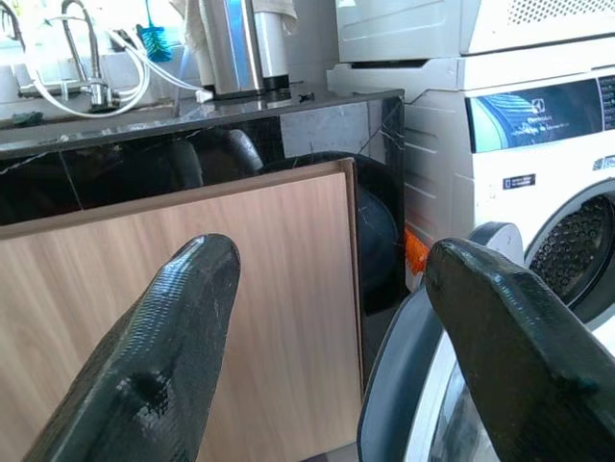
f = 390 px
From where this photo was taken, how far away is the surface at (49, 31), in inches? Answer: 33.7 inches
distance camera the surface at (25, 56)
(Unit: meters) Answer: 0.850 meters
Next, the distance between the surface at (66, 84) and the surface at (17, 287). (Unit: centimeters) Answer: 55.5 centimeters
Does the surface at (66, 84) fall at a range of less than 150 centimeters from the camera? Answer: yep
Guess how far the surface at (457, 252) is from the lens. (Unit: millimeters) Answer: 91 millimeters
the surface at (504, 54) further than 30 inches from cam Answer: nope
